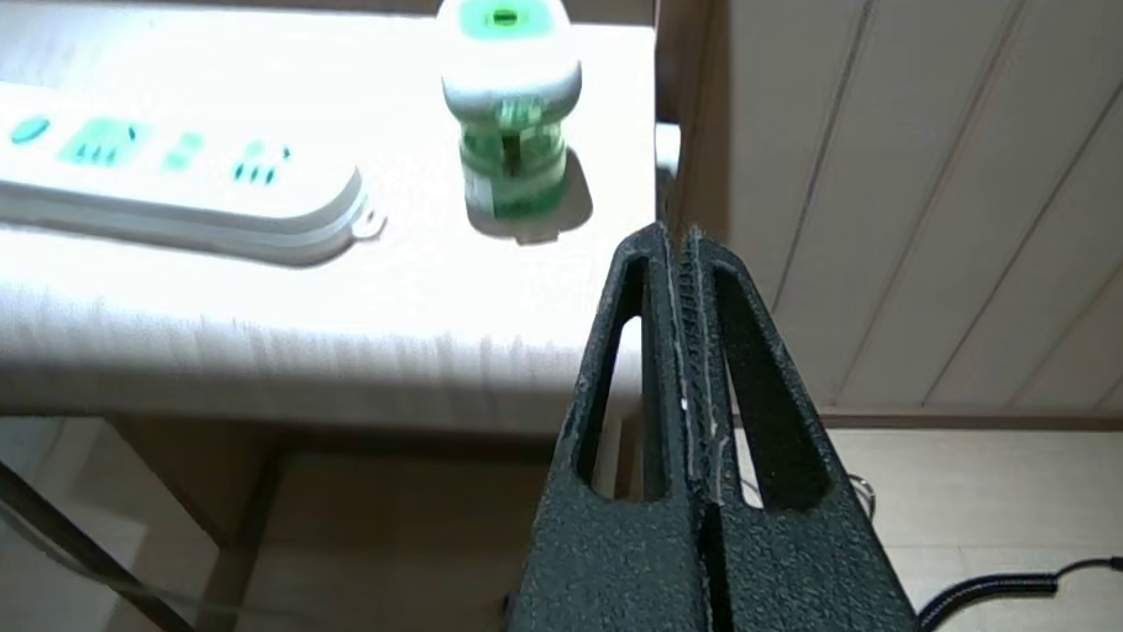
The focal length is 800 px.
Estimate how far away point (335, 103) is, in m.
0.377
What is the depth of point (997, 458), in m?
1.061
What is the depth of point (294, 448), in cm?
103.3
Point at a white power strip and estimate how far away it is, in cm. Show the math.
Location: (41, 158)
Edges: (143, 240), (160, 120)
Span in the image = sqrt((160 - 143)^2 + (240 - 120)^2) = 121 px
Actual span: about 4.7 cm
Distance from the camera = focal length * actual span / span in the image = 800 * 4.7 / 121 = 31.1 cm
